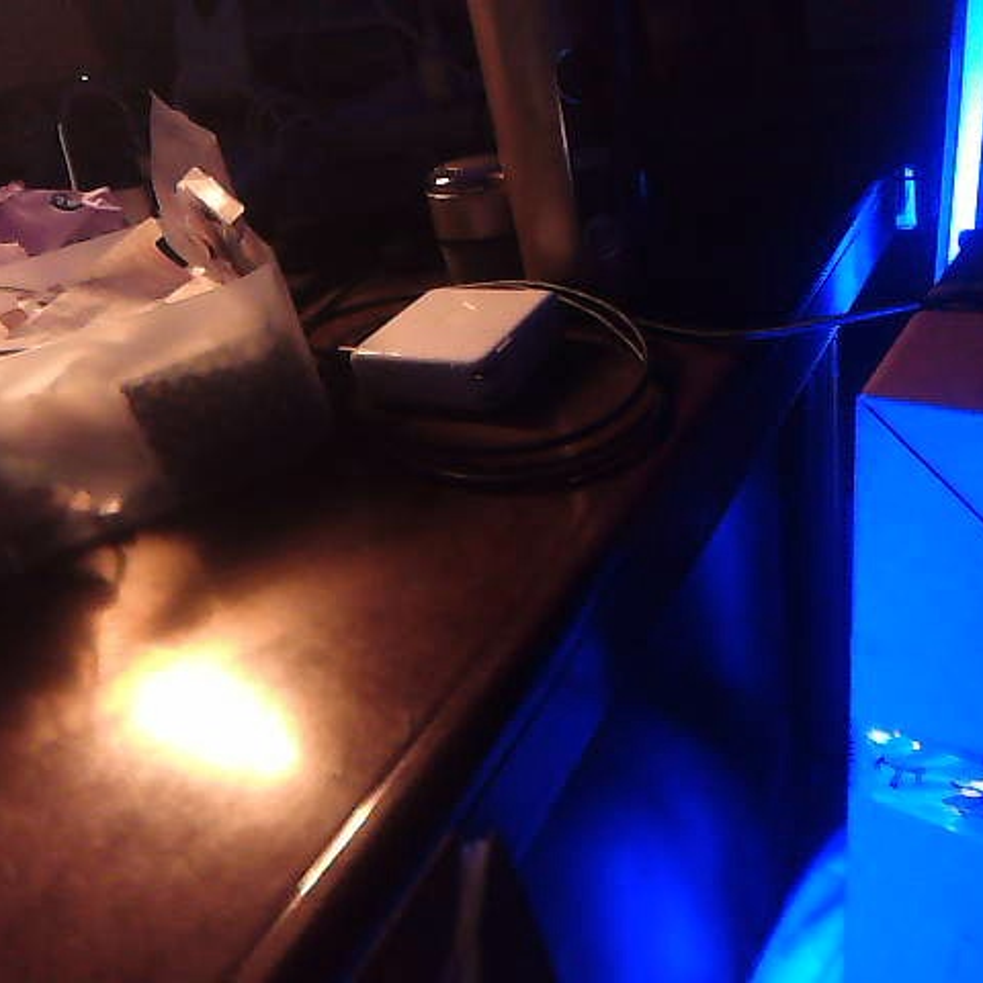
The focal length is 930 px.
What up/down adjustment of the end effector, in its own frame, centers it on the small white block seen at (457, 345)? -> Down: 8.5 cm.
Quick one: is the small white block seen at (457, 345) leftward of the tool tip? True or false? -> True.
